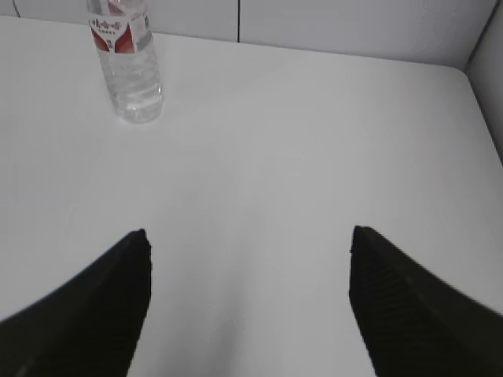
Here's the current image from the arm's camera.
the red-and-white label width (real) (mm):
42
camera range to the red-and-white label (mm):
437
